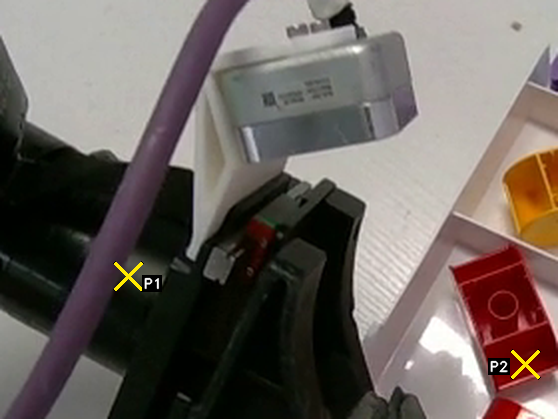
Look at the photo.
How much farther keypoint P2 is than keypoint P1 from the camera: 9.6 cm.
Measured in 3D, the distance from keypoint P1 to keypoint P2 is 18.5 cm.
